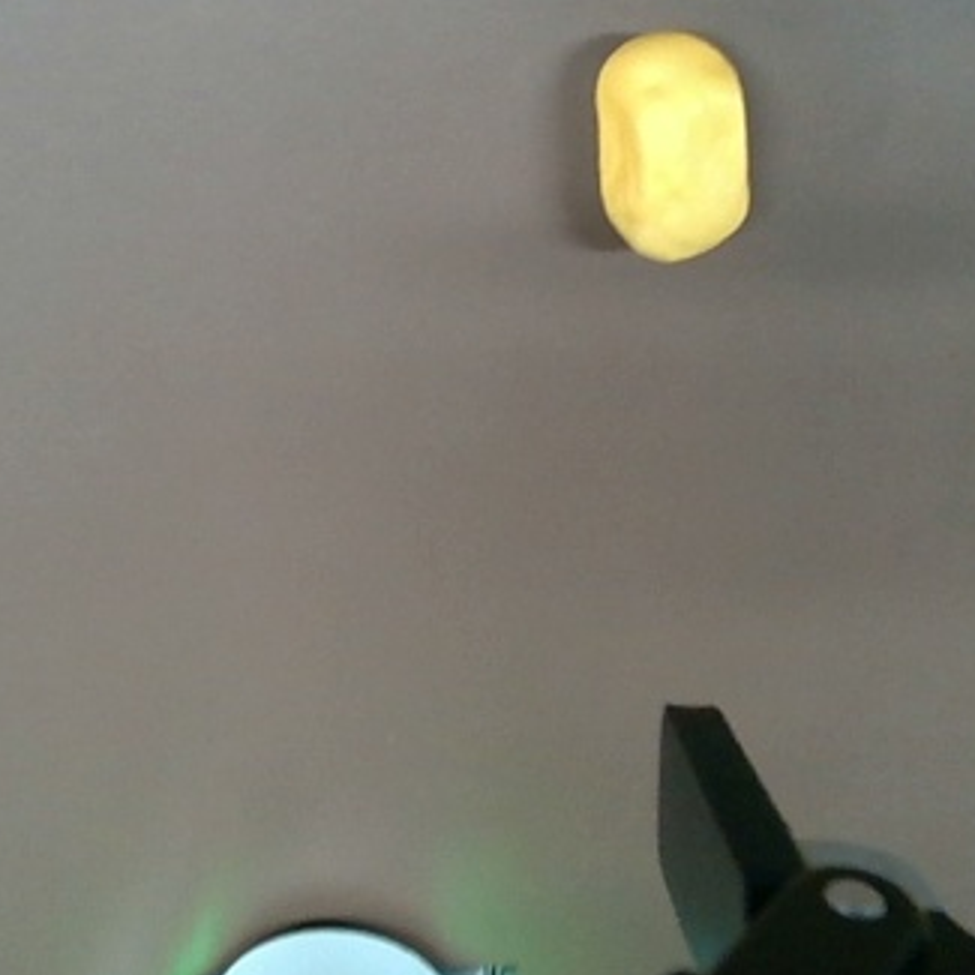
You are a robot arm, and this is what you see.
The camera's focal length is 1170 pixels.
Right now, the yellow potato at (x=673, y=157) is 32.6 cm from the gripper tips.
